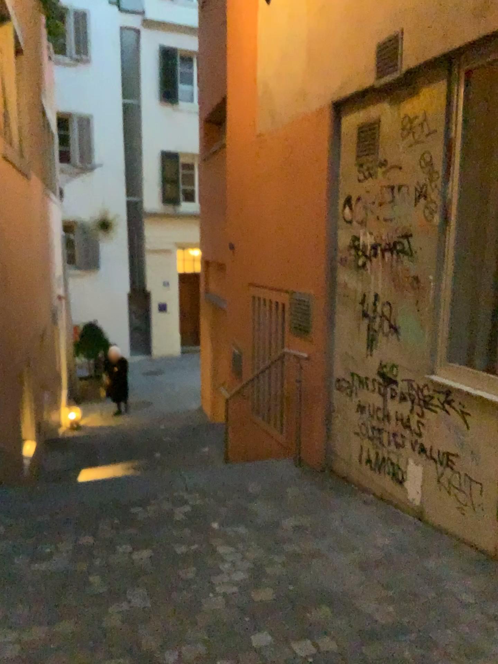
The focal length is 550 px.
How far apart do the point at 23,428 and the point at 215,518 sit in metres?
2.17

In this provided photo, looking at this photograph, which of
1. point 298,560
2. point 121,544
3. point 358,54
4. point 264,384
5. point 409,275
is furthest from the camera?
point 264,384

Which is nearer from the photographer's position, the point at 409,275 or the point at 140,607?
the point at 140,607

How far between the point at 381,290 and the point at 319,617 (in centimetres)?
190

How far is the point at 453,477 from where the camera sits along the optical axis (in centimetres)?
288

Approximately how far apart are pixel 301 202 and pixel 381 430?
5.91 feet

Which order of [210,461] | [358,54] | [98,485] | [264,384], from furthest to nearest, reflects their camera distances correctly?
1. [264,384]
2. [210,461]
3. [98,485]
4. [358,54]

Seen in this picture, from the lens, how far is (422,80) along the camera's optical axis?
2980mm

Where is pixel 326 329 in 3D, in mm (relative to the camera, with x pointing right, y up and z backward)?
(579, -35, -4059)

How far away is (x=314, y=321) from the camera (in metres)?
4.11

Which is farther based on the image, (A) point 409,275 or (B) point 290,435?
(B) point 290,435

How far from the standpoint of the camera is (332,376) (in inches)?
158

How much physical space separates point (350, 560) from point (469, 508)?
659mm

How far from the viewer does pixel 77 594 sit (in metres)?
2.47

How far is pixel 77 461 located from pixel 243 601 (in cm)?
253

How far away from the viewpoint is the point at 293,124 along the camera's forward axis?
13.9 feet

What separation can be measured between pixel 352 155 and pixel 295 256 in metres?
0.96

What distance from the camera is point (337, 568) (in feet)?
8.59

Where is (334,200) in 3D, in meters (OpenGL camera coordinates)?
(0.60, 0.87, -3.84)

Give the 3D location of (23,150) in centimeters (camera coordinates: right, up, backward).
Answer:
(-191, 148, -471)

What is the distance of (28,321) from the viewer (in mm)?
4902

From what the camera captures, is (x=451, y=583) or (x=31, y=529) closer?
(x=451, y=583)

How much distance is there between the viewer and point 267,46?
4.59m
